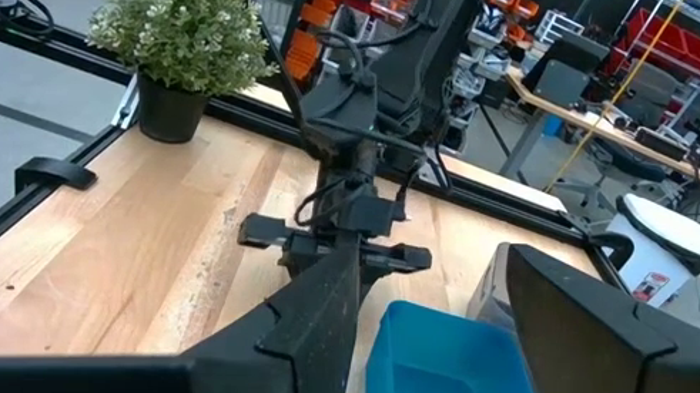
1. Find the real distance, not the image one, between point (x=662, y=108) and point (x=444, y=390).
3350 mm
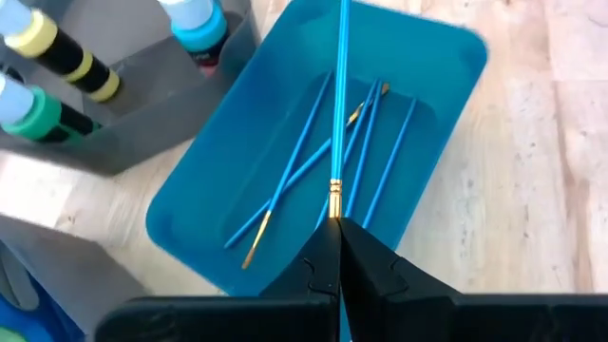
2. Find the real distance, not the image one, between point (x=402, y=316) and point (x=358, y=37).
198 mm
